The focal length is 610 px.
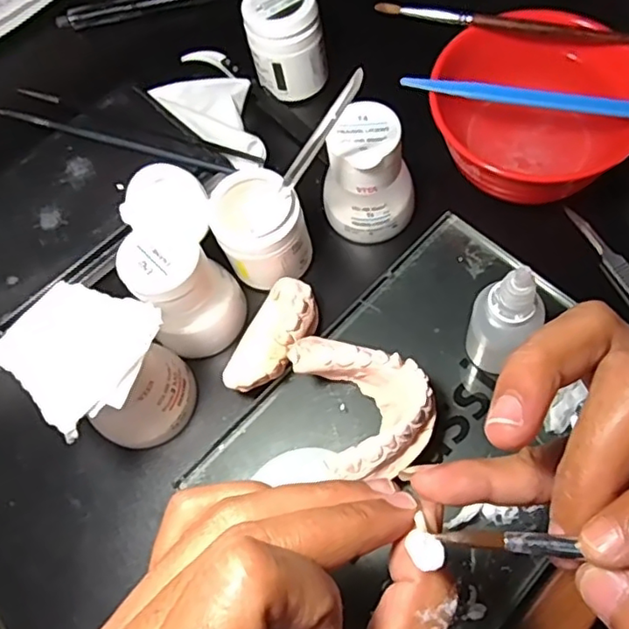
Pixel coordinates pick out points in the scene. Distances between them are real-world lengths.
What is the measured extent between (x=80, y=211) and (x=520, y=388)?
0.28 metres

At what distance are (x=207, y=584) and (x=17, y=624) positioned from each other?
0.20 meters

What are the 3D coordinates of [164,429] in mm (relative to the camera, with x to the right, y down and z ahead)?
(-70, 55, 294)

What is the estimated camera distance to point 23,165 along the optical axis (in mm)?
366

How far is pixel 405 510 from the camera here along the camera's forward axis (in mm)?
172

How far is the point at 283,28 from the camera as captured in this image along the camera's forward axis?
0.35 meters

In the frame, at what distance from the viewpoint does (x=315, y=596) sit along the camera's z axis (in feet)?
0.45

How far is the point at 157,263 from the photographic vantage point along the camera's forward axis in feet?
0.91

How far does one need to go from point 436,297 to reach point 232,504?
0.585 feet

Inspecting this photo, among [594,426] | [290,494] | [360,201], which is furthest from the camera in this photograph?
[360,201]

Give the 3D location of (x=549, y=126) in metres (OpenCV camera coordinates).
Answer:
(0.133, -0.106, 0.334)

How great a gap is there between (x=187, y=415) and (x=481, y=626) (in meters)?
0.17

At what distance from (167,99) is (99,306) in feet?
0.58

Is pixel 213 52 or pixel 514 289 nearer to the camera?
pixel 514 289

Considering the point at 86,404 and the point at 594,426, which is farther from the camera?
the point at 86,404

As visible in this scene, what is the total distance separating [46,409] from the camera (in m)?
0.25

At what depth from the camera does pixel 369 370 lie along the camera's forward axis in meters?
0.28

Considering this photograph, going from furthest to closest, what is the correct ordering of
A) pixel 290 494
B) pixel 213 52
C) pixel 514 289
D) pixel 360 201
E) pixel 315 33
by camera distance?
1. pixel 213 52
2. pixel 315 33
3. pixel 360 201
4. pixel 514 289
5. pixel 290 494

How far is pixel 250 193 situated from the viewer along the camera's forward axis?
325mm

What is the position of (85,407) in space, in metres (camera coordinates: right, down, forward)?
(-0.090, 0.037, 0.249)

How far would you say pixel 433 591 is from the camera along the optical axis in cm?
16.2

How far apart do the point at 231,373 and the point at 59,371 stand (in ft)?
0.24

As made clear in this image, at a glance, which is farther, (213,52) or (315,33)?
(213,52)
